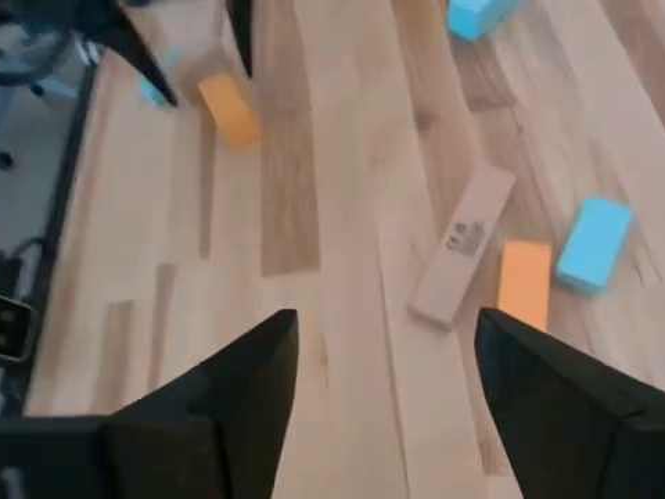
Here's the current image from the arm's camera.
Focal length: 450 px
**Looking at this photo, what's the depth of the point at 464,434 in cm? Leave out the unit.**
26.4

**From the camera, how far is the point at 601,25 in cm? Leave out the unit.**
37.4

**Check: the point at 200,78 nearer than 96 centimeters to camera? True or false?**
True

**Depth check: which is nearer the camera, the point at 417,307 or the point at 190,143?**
point at 417,307

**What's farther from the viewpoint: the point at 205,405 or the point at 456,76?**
point at 456,76

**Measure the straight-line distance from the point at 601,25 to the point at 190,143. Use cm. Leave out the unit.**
37.7

